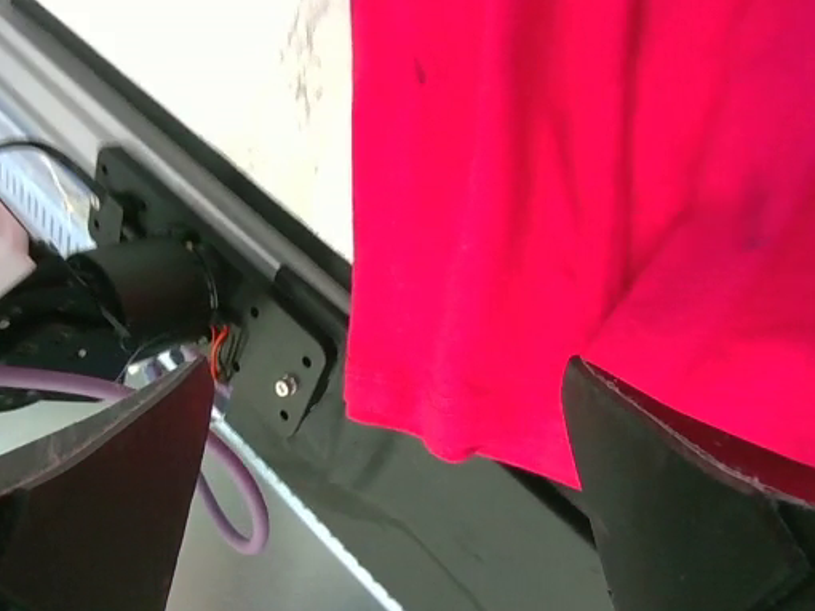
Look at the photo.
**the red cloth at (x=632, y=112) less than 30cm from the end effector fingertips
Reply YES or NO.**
YES

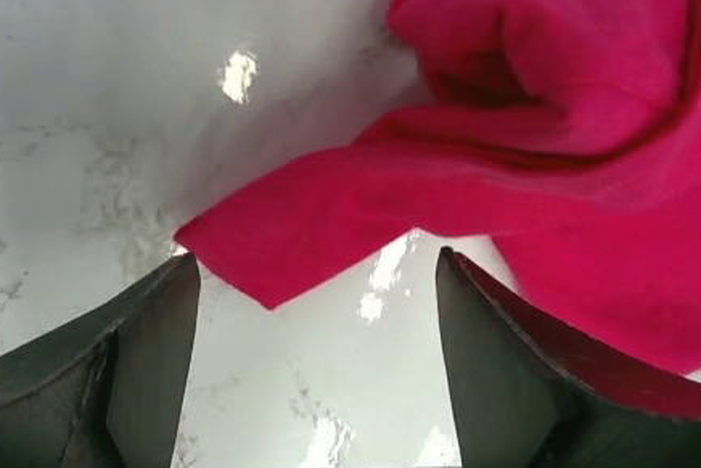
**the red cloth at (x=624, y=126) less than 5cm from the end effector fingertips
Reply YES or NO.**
NO

